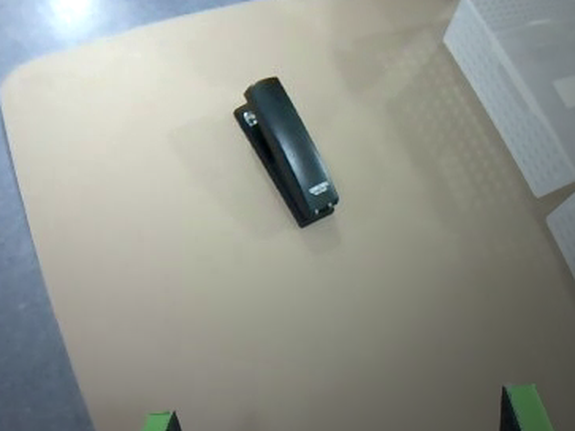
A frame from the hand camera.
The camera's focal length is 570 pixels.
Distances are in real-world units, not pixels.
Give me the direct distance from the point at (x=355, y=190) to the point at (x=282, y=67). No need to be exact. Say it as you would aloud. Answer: fourteen centimetres
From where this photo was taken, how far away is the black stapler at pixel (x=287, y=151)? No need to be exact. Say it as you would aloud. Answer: forty-four centimetres
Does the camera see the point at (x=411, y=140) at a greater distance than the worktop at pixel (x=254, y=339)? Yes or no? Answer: yes
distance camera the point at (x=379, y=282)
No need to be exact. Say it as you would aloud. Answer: forty-seven centimetres
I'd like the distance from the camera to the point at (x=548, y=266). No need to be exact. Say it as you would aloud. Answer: fifty centimetres
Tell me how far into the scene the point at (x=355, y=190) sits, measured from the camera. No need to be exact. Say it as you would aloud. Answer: forty-nine centimetres
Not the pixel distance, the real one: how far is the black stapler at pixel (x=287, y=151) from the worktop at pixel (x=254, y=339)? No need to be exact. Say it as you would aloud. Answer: fifteen centimetres
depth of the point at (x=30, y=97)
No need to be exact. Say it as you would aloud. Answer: forty-seven centimetres
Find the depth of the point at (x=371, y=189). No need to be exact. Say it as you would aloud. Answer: forty-nine centimetres
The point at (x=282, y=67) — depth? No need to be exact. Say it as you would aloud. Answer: fifty-two centimetres
